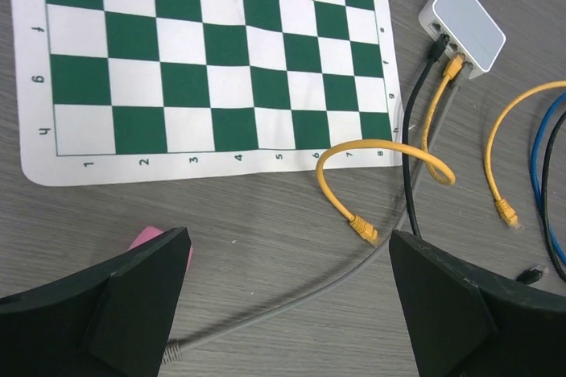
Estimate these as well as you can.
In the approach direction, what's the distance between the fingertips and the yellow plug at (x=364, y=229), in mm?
102
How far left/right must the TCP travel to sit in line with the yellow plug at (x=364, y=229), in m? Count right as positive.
+0.069
